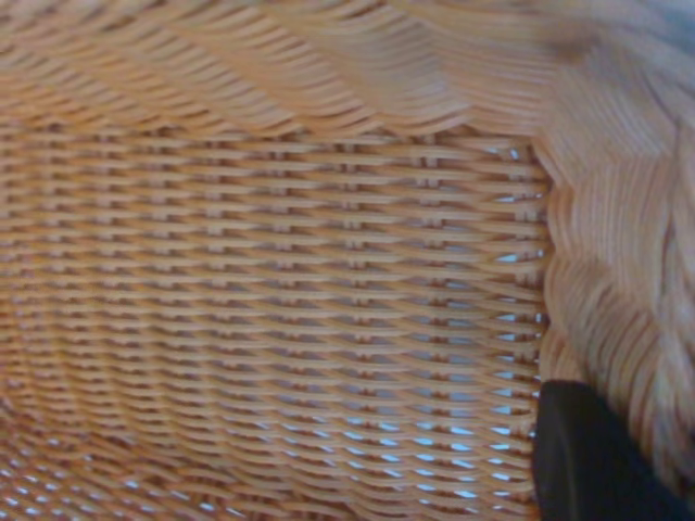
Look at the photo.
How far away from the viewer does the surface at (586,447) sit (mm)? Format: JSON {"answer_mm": 101}
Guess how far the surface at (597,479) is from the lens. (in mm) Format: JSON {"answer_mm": 92}
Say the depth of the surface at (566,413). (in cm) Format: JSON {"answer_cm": 11.1}
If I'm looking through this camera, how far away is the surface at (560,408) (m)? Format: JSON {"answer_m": 0.113}
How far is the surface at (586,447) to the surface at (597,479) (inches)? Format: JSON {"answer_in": 0.3}
